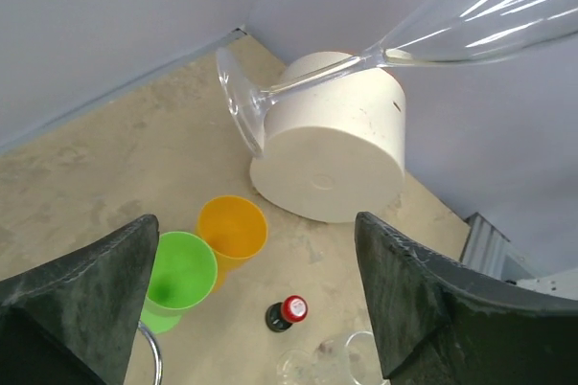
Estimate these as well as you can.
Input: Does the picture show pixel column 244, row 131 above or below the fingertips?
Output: above
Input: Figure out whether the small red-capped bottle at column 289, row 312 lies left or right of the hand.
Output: right
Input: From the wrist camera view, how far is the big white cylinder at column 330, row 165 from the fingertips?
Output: 40.7 cm
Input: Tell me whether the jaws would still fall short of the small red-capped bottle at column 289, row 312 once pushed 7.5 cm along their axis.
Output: yes
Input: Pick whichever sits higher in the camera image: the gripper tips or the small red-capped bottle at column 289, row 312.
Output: the gripper tips
